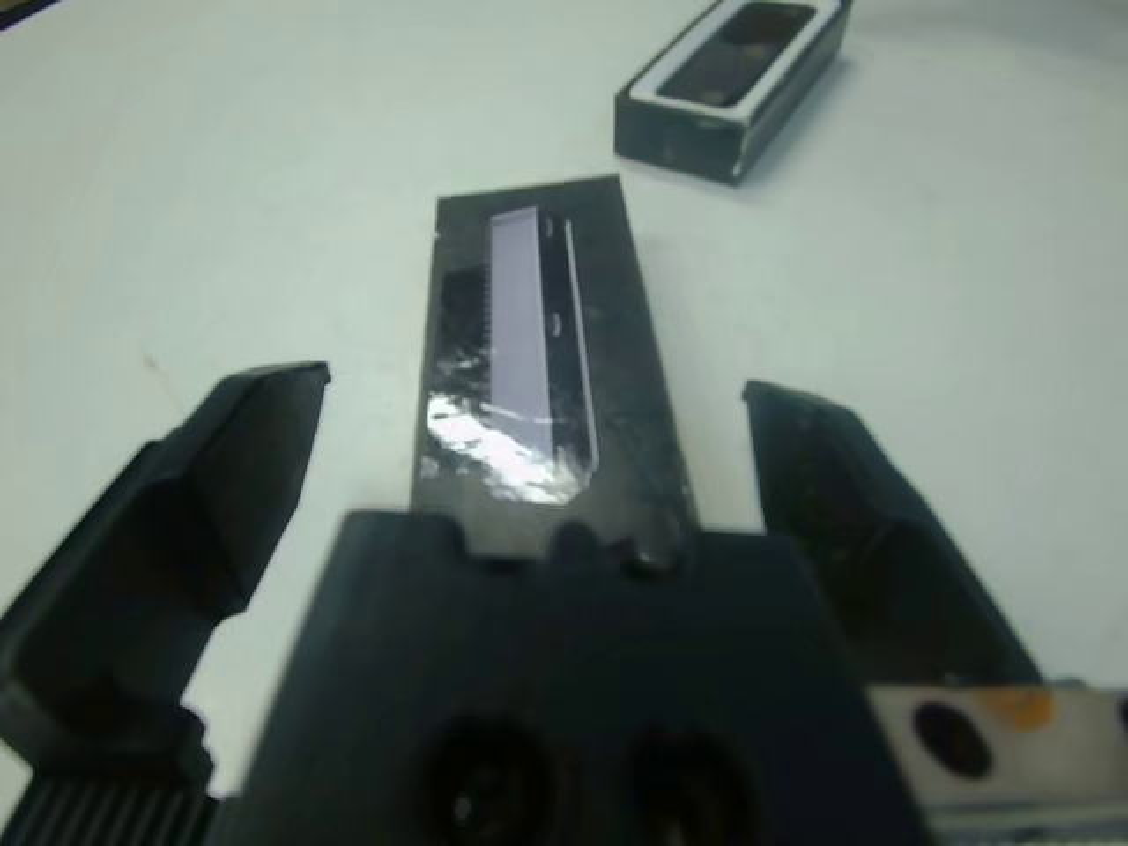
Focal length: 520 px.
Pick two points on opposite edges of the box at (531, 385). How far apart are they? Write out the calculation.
Physical span ≈ 5.1 cm
Edges: (420, 400), (661, 369)
Apparent span = √((661 − 420)² + (400 − 369)²) = 243 px
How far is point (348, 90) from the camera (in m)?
0.234
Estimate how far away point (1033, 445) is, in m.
0.116
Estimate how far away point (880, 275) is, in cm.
14.7
